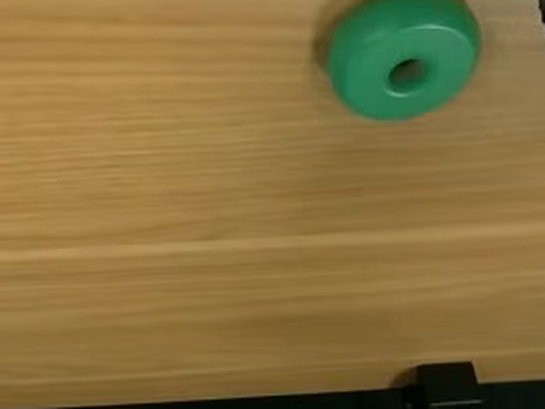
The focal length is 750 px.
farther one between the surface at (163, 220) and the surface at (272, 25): the surface at (163, 220)
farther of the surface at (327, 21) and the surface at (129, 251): the surface at (129, 251)
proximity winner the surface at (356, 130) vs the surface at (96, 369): the surface at (356, 130)
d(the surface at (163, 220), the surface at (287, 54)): 12 cm
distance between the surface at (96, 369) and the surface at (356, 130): 29 cm
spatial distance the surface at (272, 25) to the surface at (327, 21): 2 cm
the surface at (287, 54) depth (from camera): 32 cm
